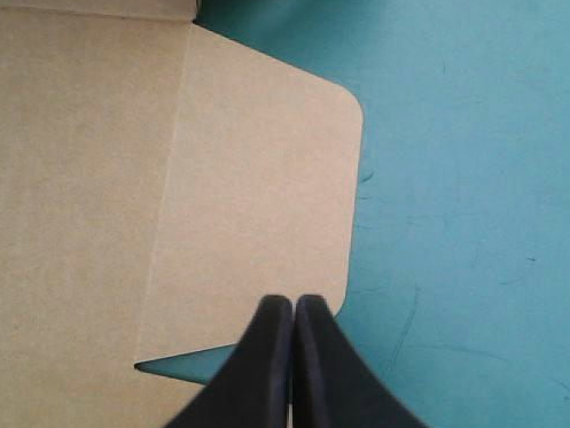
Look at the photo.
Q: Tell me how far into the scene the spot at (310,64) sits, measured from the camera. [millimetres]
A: 299 mm.
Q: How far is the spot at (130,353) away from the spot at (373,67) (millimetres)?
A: 188 mm.
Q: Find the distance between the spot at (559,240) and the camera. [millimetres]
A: 276 mm.
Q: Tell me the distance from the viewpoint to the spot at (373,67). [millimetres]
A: 297 mm.
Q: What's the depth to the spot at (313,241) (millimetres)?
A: 282 mm.
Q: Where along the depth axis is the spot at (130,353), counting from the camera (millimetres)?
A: 272 mm.
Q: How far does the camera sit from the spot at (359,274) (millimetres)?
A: 280 mm.
